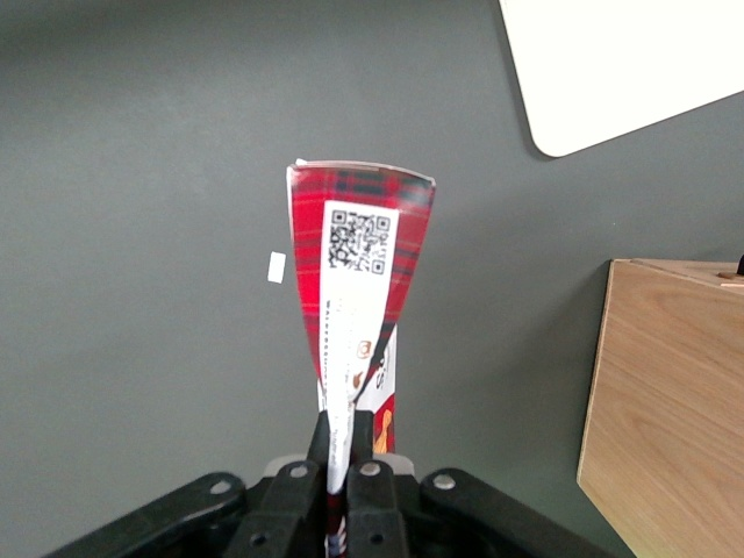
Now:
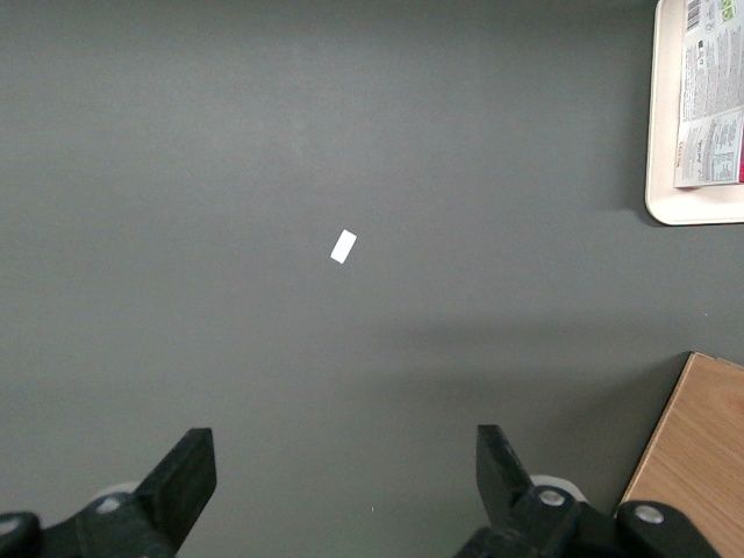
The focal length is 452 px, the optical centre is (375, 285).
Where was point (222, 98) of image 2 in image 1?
[111, 165]
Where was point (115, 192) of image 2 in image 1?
[40, 286]
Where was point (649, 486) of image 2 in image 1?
[606, 385]
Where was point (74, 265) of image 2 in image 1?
[27, 366]
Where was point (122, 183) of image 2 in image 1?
[43, 275]
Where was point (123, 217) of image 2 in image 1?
[58, 307]
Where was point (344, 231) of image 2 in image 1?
[272, 253]
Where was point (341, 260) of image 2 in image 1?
[278, 281]
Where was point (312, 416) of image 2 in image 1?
[301, 424]
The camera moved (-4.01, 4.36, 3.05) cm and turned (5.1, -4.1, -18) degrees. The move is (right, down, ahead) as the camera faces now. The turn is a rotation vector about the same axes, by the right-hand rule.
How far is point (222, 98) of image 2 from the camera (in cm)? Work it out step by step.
In image 1: (111, 165)
Lens distortion: small
Without the rotation = (111, 165) rotated by (-5.1, 4.1, 18) degrees = (199, 144)
Parallax in y = 144 - 98 = 46 px
Pixels from centre = 144 - 285 = -141 px
Depth = (focal length · move down - pixels from centre · move ahead) / parallax = (452 · 4.36 - (-141) · 3.05) / 46 = (1970.72 - (-430.05)) / 46 = 2400.77 / 46 = 52.2 cm
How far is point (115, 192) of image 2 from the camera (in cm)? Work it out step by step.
In image 1: (40, 286)
Lens distortion: small
Without the rotation = (40, 286) rotated by (-5.1, 4.1, 18) degrees = (98, 231)
Parallax in y = 231 - 192 = 39 px
Pixels from centre = 231 - 285 = -54 px
Depth = (focal length · move down - pixels from centre · move ahead) / parallax = (452 · 4.36 - (-54) · 3.05) / 39 = (1970.72 - (-164.7)) / 39 = 2135.42 / 39 = 54.8 cm
